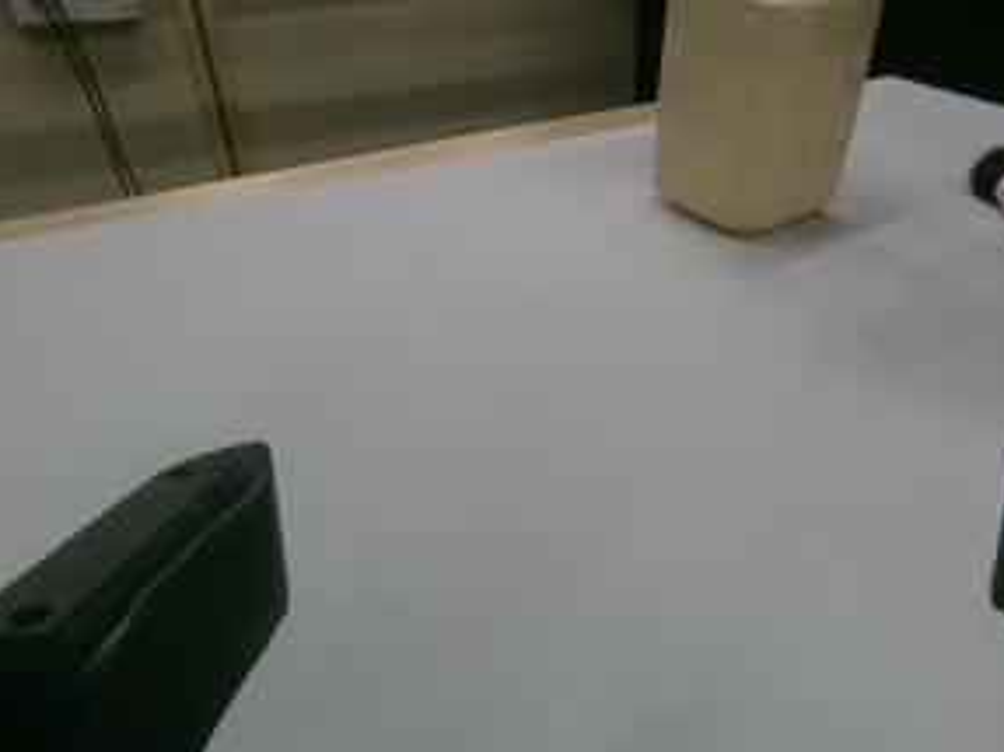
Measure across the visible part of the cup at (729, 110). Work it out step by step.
True size ≈ 9.5 cm
Edge pixels: (660, 104), (855, 121)
Size in the image = √((855 - 660)² + (121 - 104)²) = 196 px
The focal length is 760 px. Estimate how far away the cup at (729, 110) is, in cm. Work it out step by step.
Distance from the camera = focal length · true size / size in the image = 760 · 9.5 / 196 = 36.8 cm
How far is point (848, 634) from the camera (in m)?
0.192
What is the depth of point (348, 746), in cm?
16.5
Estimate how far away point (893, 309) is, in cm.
32.9
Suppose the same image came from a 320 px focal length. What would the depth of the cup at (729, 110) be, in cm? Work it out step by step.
Distance from the camera = focal length · true size / size in the image = 320 · 9.5 / 196 = 15.5 cm
